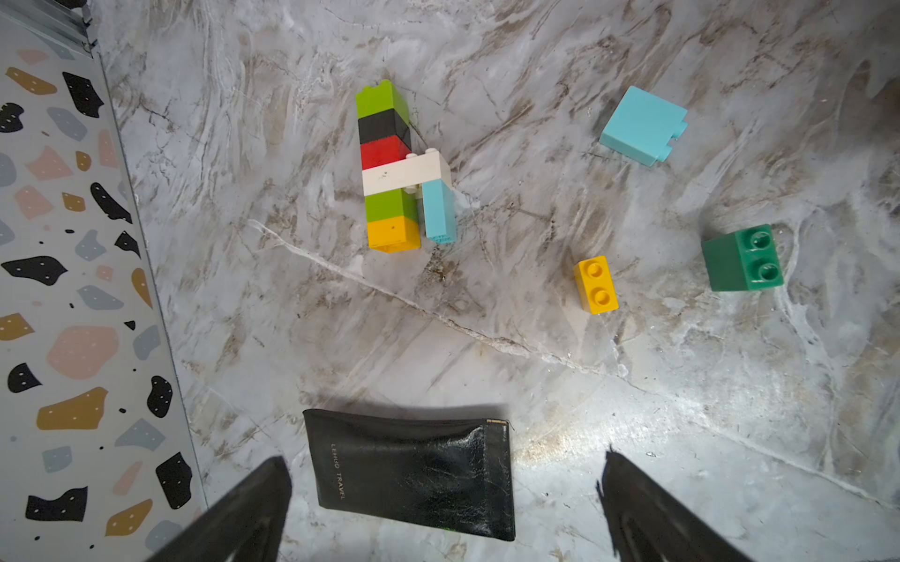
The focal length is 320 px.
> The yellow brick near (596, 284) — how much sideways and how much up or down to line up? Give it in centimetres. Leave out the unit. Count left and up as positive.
(-9.4, 0.4)
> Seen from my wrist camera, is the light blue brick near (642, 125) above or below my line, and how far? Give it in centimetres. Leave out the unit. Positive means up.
8.6
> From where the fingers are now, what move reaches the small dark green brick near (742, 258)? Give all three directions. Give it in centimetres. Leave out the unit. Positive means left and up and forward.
(-16.6, 2.5, 10.3)
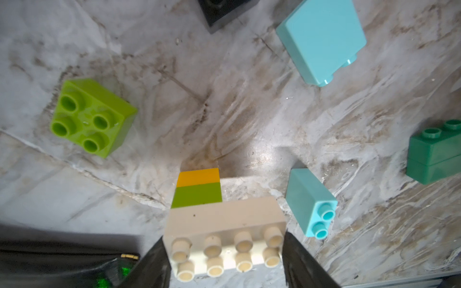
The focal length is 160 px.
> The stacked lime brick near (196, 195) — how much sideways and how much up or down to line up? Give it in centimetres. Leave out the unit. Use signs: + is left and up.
(2.0, 1.7)
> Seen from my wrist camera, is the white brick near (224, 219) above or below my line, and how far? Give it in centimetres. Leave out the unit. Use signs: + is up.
1.8
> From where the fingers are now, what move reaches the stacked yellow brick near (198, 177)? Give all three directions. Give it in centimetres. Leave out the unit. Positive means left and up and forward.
(2.2, 1.7, 3.6)
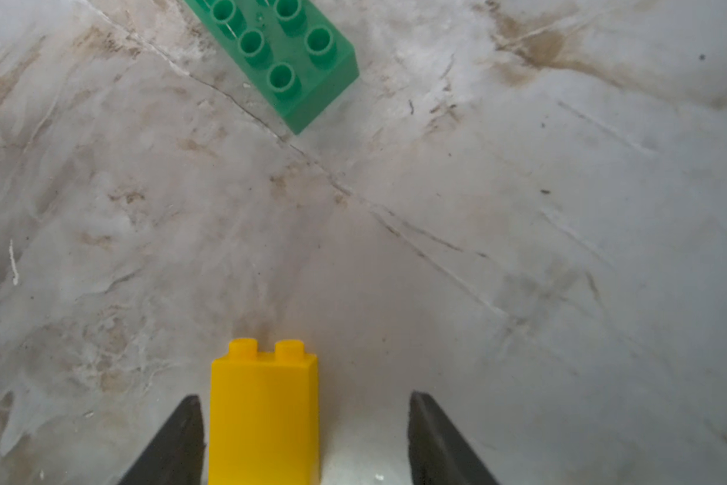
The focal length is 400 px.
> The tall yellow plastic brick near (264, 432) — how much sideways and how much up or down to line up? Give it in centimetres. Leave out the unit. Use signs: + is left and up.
(1.4, -2.4)
